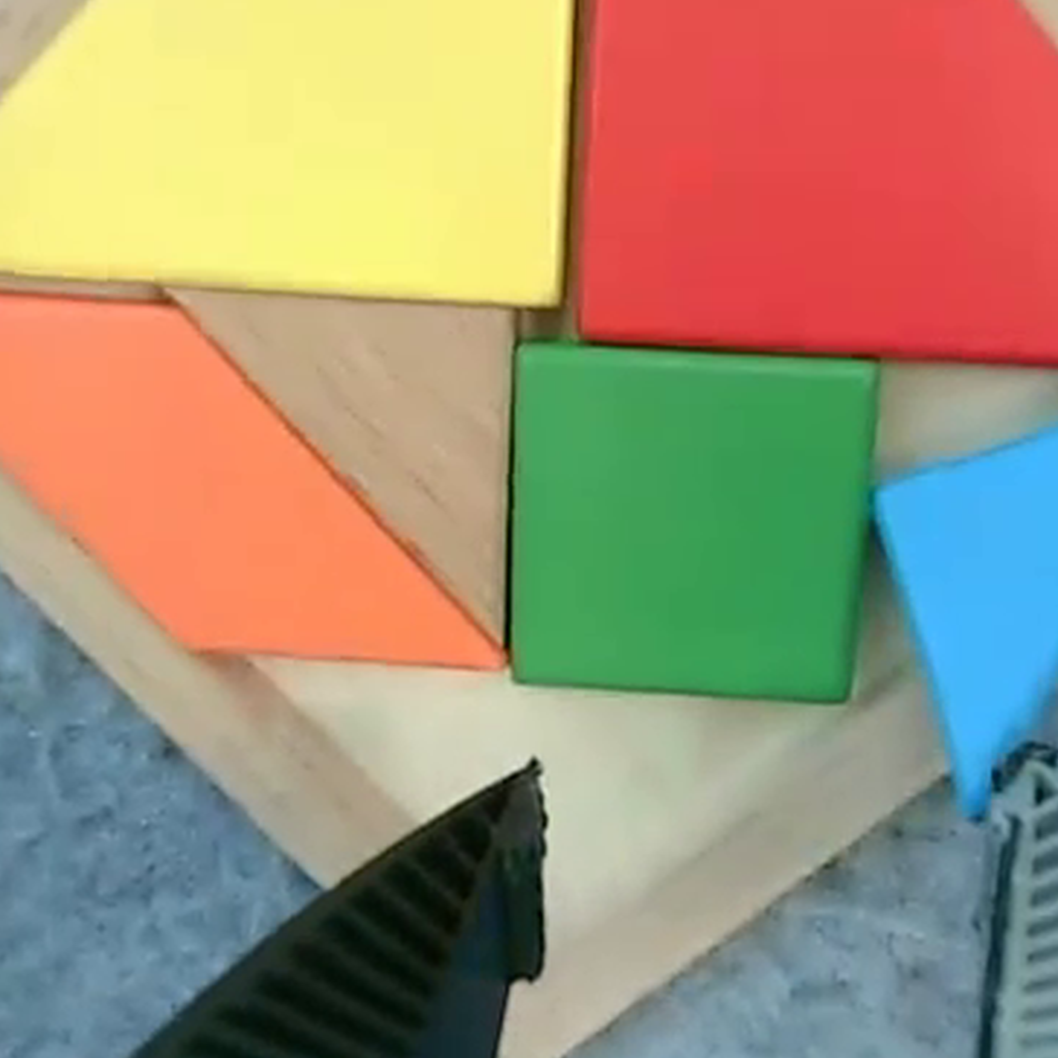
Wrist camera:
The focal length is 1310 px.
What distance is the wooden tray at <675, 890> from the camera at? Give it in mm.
145
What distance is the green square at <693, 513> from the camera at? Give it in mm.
130
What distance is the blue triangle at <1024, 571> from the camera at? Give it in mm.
125
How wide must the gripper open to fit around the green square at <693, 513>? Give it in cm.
3.6
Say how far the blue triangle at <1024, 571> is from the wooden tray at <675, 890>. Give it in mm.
51
